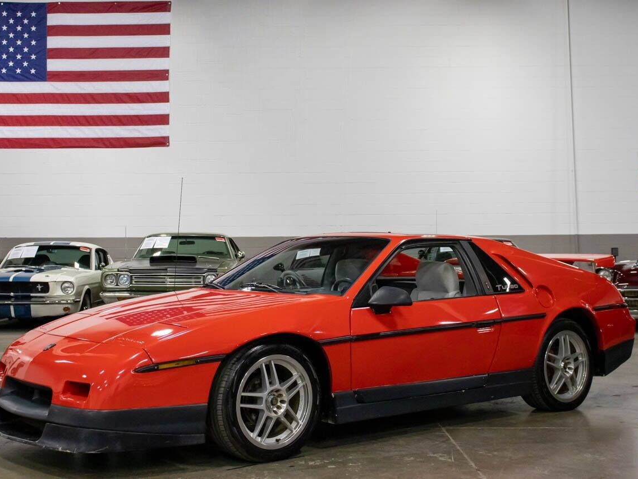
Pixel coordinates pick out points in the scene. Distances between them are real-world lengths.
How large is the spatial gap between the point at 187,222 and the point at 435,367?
11.7 meters

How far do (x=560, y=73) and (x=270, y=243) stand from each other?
7.33m

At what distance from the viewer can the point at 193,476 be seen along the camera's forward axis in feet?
10.6

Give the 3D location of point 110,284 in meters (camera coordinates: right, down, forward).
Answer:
(-2.70, 0.59, 9.12)

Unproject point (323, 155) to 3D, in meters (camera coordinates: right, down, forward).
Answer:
(0.09, -1.80, 15.13)

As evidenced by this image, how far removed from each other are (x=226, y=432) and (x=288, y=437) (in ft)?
1.20

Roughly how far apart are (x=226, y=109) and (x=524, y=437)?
39.8 feet

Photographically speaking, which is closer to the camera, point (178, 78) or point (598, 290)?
point (598, 290)

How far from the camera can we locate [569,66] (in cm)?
1552

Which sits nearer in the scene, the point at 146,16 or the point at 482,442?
the point at 482,442

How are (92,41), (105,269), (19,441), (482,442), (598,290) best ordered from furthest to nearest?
(92,41) → (105,269) → (598,290) → (482,442) → (19,441)

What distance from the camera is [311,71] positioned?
1521cm

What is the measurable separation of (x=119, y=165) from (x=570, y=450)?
12.7m

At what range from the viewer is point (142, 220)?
49.0 ft

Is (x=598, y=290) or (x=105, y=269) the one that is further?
(x=105, y=269)

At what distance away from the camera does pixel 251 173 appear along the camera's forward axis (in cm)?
1503

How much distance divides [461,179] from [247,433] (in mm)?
12527

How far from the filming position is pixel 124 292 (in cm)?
905

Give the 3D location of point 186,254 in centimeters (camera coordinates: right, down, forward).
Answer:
(-189, 22, 1002)

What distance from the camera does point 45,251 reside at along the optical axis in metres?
10.5

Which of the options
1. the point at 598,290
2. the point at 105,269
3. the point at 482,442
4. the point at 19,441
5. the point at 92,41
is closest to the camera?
the point at 19,441

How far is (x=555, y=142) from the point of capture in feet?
50.5

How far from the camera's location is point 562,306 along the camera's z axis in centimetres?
456
